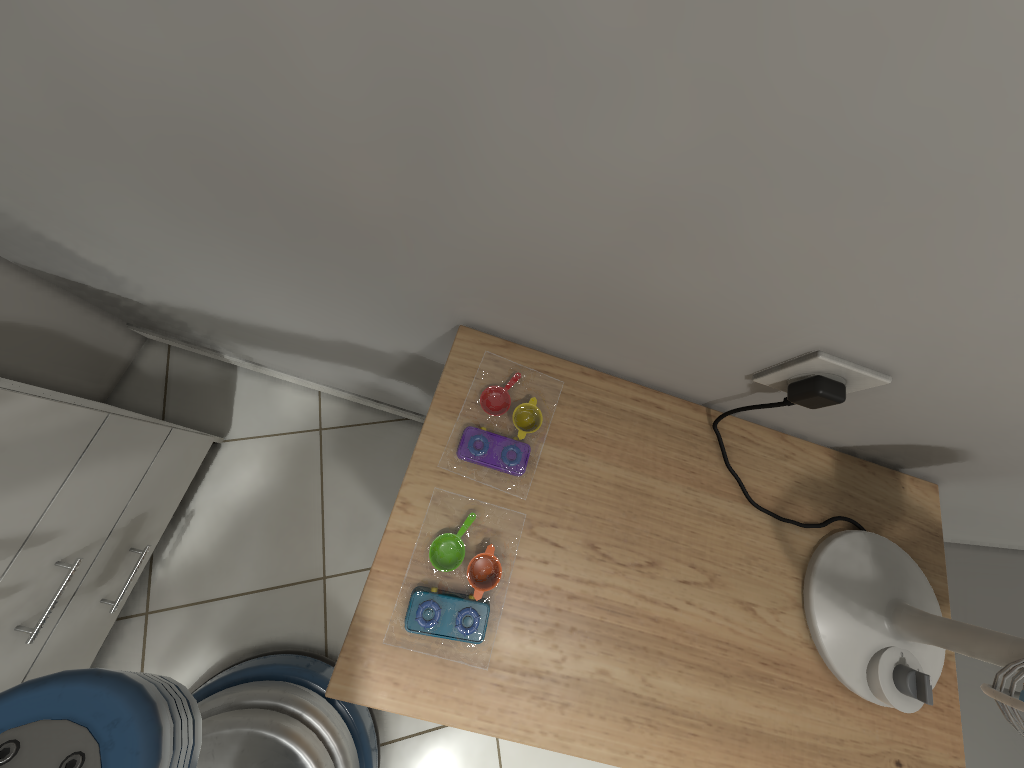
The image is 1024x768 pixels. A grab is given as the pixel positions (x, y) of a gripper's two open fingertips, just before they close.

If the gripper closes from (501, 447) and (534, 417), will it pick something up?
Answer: No

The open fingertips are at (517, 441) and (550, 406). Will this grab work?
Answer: No

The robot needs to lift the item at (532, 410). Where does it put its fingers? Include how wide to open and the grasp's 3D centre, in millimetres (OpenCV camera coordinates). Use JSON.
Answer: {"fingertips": [[513, 402], [545, 427]], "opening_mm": 55, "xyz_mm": [23, 42, 492]}

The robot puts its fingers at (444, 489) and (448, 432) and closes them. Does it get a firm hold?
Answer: No

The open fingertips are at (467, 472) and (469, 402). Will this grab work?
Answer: Yes

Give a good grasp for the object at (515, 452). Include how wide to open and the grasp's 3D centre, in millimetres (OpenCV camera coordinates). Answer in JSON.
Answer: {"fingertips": [[487, 480], [504, 426]], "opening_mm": 73, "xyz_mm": [-20, 89, 470]}

